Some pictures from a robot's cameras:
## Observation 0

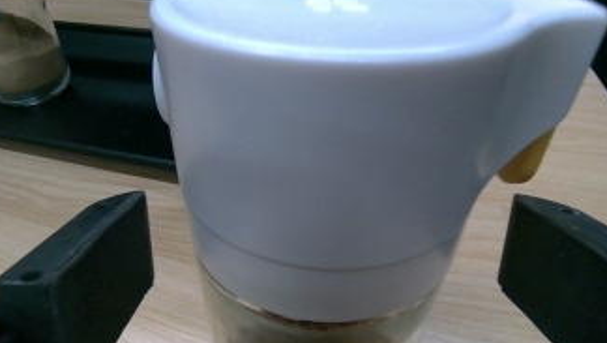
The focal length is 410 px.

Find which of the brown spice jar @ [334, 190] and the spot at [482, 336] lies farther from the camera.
spot at [482, 336]
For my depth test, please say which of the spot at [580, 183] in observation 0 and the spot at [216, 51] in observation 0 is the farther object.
spot at [580, 183] in observation 0
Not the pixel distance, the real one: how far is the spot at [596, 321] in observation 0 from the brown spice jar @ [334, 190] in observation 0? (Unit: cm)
5.3
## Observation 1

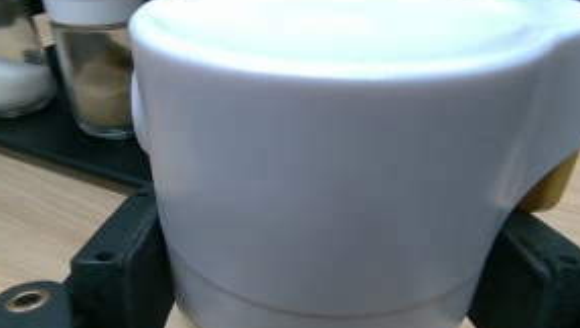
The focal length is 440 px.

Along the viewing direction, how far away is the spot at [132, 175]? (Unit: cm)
26.8
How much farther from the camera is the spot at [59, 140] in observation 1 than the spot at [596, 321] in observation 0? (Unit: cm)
22.7
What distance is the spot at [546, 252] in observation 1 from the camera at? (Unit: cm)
6.7
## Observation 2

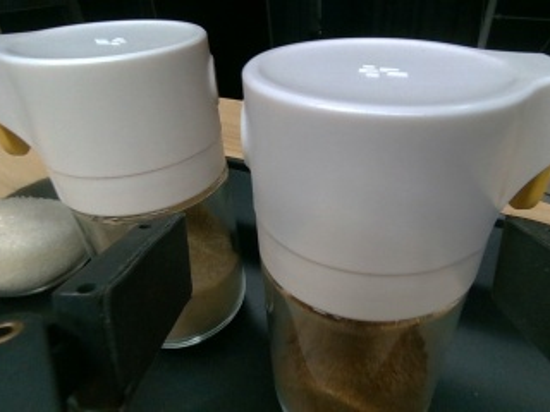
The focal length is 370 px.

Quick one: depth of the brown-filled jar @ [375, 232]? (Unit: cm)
6.9
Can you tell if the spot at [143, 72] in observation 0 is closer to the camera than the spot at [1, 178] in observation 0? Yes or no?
no
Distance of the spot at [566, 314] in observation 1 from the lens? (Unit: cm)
6.5
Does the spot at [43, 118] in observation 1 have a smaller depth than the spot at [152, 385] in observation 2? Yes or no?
no
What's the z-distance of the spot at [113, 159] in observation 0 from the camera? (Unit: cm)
23.3
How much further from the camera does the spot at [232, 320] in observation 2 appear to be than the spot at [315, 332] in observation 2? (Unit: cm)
9.2
